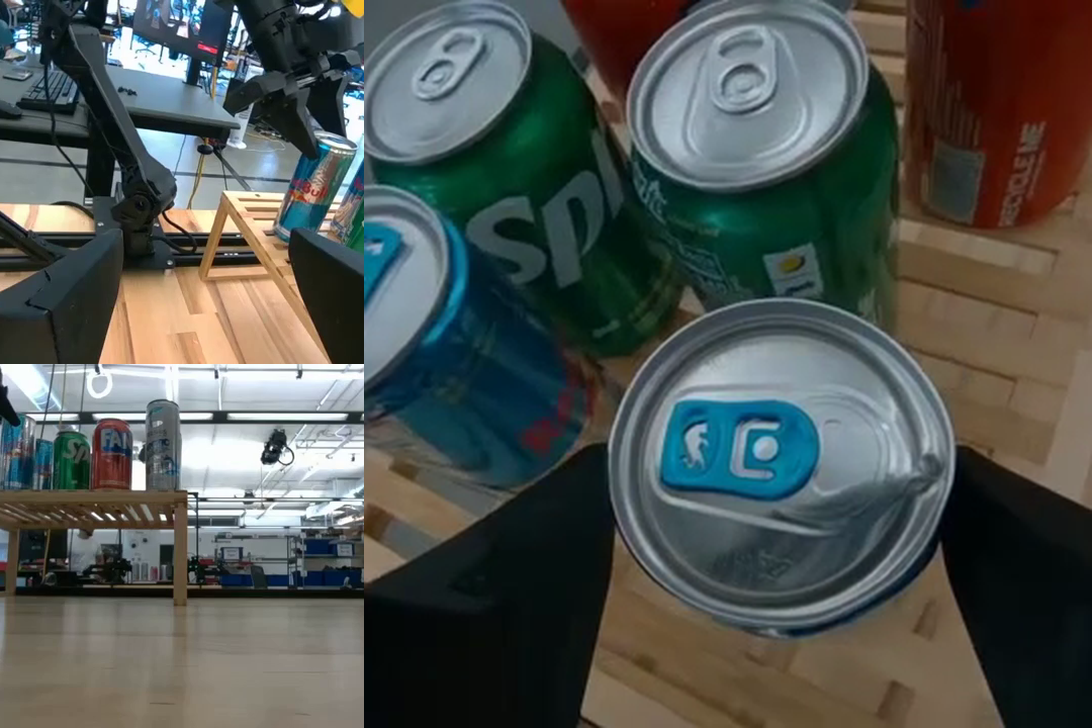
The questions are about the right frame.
1. Determine, in the wrist camera frame, whether the TCP must shift up or down to point straight at the blue-tabbed can @ 779,462.
a) down b) up
b) up
